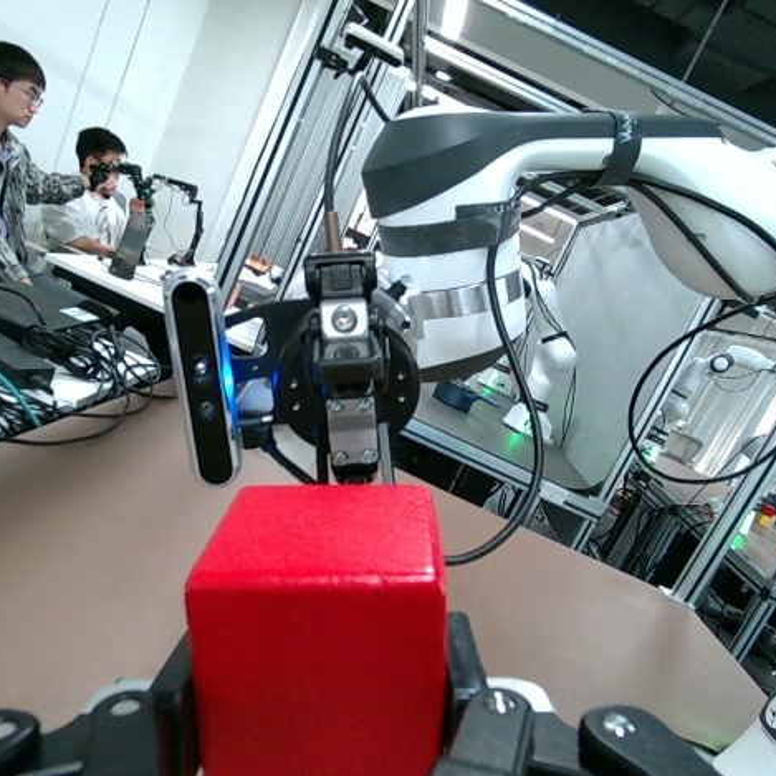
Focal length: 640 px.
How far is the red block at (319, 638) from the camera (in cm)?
12.1
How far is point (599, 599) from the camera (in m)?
1.200
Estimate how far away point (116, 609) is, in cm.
59.8
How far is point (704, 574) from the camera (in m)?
1.476
